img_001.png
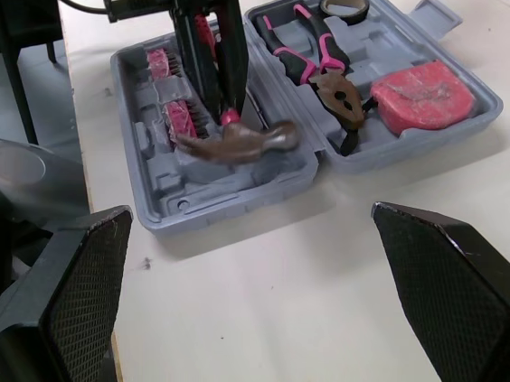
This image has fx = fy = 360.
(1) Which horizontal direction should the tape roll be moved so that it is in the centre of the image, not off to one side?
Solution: left
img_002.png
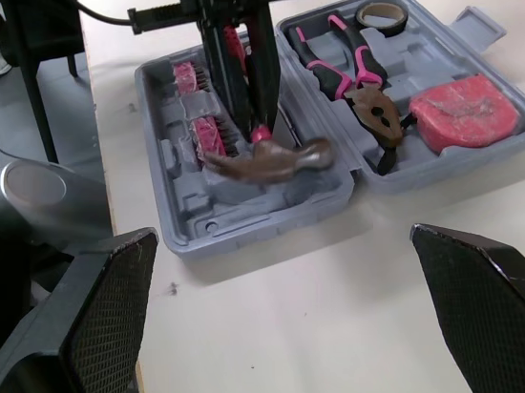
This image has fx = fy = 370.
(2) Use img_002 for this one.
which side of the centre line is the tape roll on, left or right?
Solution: right
